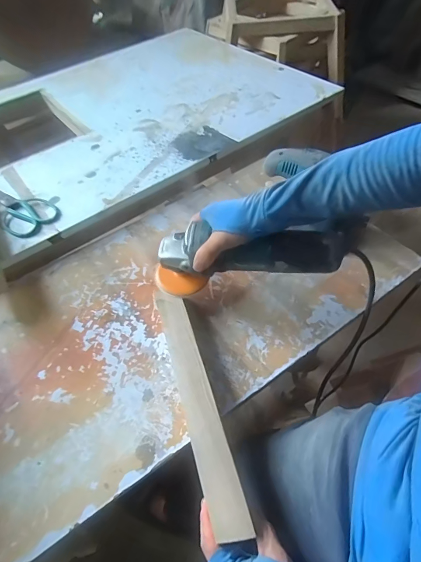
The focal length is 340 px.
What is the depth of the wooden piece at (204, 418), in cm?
45.9
